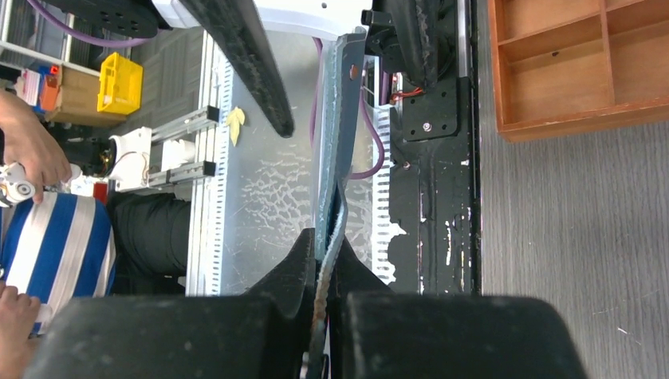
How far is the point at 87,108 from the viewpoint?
2.914 m

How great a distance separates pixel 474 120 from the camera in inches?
15.56

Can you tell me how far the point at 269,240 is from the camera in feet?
1.899

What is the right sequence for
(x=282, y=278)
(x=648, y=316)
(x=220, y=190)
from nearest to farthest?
(x=282, y=278), (x=648, y=316), (x=220, y=190)

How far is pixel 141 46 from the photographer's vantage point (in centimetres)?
308.8

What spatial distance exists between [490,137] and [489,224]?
95 millimetres

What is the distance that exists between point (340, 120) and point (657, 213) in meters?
0.338

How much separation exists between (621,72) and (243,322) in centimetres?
40.6

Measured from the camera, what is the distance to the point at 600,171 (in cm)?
31.8

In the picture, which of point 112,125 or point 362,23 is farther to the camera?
point 112,125

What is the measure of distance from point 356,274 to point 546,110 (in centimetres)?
34.4

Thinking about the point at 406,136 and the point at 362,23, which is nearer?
the point at 362,23

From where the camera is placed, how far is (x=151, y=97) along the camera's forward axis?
9.325 feet

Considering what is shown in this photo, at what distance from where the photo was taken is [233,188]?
656 mm

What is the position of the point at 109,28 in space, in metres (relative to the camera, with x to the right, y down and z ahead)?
(-0.210, -0.150, 0.317)

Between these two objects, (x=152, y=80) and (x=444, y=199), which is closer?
(x=444, y=199)

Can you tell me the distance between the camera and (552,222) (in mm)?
336

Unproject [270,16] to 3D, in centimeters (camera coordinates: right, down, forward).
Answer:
(-5.9, -16.1, 32.1)

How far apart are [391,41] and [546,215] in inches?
8.90

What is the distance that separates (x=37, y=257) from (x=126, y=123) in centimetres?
276.1

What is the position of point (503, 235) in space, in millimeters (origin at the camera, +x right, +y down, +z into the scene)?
(177, 48, 361)

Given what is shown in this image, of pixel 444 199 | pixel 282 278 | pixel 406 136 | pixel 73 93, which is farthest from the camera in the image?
pixel 73 93

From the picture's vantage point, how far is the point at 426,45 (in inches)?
4.21
